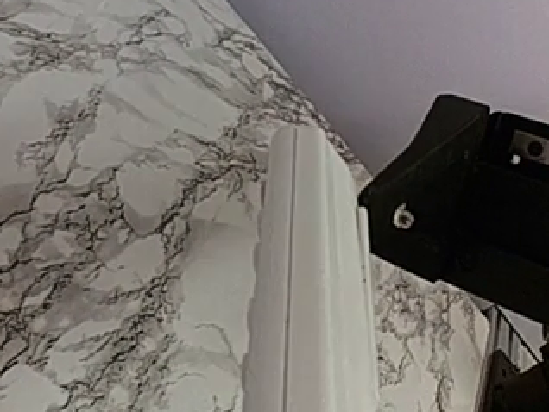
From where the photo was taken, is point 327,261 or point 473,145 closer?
point 327,261

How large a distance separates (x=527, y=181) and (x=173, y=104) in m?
0.357

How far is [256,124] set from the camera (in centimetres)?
58.6

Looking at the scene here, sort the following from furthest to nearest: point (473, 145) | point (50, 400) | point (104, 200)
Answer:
1. point (104, 200)
2. point (50, 400)
3. point (473, 145)

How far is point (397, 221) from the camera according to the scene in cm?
16.1

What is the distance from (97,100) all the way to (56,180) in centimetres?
10.1

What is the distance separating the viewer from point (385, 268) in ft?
1.962

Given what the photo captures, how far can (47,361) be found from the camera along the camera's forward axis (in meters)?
0.262

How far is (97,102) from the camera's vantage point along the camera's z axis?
41.5 cm

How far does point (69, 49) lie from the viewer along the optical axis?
0.428 meters

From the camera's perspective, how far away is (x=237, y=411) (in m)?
0.330

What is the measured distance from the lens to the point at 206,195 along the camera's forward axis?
44.6cm

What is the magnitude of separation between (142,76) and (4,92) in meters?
0.156

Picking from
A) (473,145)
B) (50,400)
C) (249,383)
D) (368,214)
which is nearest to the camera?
(249,383)

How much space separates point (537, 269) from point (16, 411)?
221 mm

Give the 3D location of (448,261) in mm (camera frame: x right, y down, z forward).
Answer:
(61, 20, 200)

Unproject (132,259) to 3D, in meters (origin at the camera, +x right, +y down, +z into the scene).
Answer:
(-0.086, 0.033, 0.347)

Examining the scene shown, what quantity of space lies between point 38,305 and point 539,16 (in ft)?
2.111

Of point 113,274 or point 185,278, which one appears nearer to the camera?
point 113,274

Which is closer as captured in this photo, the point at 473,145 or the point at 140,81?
the point at 473,145

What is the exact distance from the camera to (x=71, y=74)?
0.409 meters

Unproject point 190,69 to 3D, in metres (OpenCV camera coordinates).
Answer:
(-0.082, -0.132, 0.553)

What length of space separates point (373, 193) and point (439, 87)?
0.614 metres
